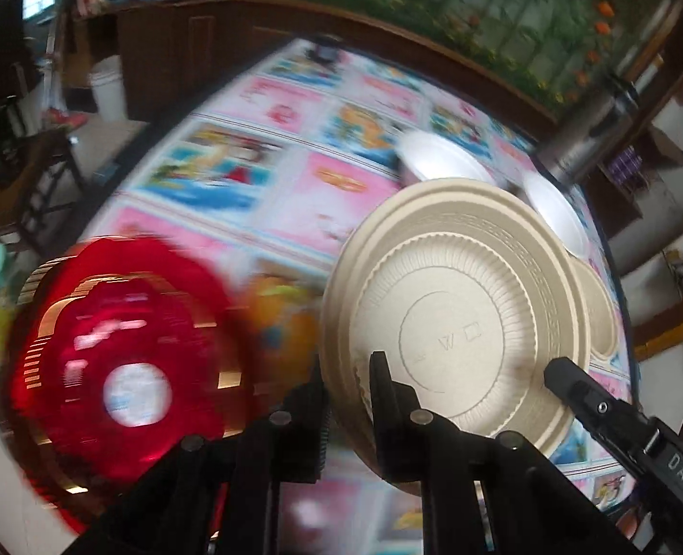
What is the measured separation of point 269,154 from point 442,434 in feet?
1.005

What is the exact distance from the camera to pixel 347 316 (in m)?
0.102

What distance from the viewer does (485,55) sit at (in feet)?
2.962

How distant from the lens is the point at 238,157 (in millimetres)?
283

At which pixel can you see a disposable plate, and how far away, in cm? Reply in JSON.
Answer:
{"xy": [455, 324], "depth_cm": 15.4}

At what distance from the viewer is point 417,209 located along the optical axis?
12.1 cm

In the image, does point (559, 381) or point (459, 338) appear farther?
point (459, 338)

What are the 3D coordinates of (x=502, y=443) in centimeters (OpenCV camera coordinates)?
(4.3, 4.4, 6.2)

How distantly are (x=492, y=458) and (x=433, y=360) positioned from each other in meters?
0.088

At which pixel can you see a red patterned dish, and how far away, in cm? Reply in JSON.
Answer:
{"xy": [113, 367], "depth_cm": 15.6}

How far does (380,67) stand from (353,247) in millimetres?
598

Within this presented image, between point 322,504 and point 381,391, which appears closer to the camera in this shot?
point 381,391

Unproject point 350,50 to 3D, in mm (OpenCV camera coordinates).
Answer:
(15, -506, 519)

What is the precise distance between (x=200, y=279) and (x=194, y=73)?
149.6cm

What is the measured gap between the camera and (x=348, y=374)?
0.097 m

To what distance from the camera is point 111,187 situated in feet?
0.739

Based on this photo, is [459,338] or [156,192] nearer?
[459,338]

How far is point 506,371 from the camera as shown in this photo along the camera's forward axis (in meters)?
0.150

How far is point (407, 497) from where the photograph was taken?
0.554 ft
